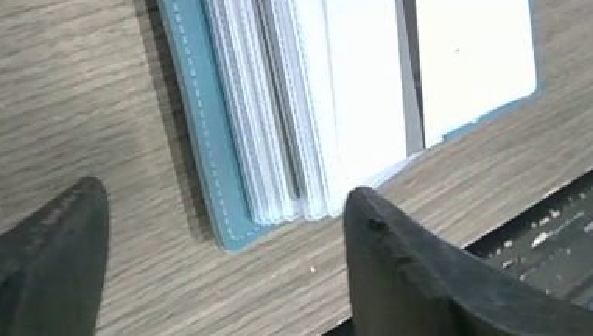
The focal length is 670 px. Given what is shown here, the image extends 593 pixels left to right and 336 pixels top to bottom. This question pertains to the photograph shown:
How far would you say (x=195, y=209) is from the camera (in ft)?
0.641

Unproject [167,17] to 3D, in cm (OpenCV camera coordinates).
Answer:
(-3.4, -3.9, 17.1)

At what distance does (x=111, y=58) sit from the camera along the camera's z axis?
0.561 feet

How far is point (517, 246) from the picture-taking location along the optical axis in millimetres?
301

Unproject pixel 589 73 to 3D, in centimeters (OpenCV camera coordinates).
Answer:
(13.1, -4.3, 31.4)

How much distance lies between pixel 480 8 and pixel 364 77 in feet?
0.226

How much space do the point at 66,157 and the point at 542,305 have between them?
0.124 metres

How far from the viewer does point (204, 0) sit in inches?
6.81

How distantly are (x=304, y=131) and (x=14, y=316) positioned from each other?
0.366ft

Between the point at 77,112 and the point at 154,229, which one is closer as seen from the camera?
the point at 77,112

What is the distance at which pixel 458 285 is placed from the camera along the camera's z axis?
9.1cm

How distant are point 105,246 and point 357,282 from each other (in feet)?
0.178

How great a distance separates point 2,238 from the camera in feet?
0.343

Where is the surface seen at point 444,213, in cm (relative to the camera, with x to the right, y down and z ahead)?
(5.6, 1.7, 26.7)

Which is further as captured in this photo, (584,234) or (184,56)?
(584,234)

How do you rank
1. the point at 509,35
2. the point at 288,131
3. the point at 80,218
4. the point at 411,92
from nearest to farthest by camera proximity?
the point at 80,218
the point at 288,131
the point at 411,92
the point at 509,35

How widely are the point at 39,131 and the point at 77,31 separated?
0.027 meters

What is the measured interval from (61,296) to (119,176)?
2.88 inches

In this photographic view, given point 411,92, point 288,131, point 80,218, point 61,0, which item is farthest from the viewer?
point 411,92

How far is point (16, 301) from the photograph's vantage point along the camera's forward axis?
3.38 inches

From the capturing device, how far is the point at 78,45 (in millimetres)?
165

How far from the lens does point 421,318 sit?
0.091 meters

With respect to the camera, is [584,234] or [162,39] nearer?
[162,39]
